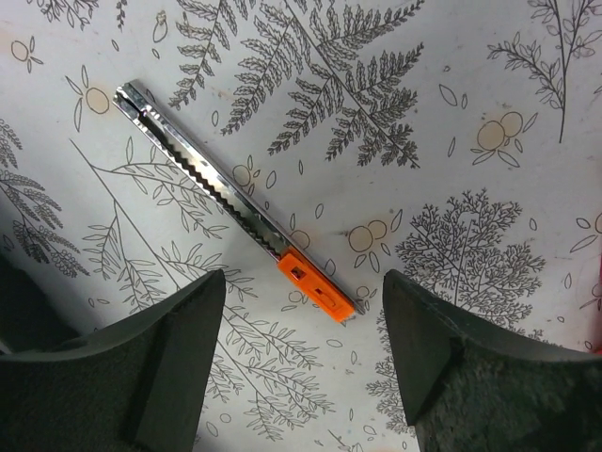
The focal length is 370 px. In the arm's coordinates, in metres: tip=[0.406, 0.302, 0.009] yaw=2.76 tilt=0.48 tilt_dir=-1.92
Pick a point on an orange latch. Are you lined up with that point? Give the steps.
Orange latch: pixel (306, 277)
Where the gripper would land: (302, 276)
Offset right in the picture: about 0.001 m
Offset up in the picture: about 0.002 m
Picture right, in the arm's axes = (cos(yaw), sin(yaw)) = (cos(2.76), sin(2.76)) = (-0.928, 0.372)
Picture up, in the arm's axes = (-sin(yaw), cos(yaw)) = (-0.372, -0.928)
Move = offset right * picture right + offset up * picture up = 0.001 * (-0.928, 0.372) + 0.002 * (-0.372, -0.928) = (-0.002, -0.001) m
Goal = tip + move = (0.406, 0.302) + (-0.002, -0.001) = (0.404, 0.301) m
Distance to move = sqrt((-0.002)^2 + (-0.001)^2) = 0.002 m
Lined up (within 0.02 m)? 0.002 < 0.02, so yes
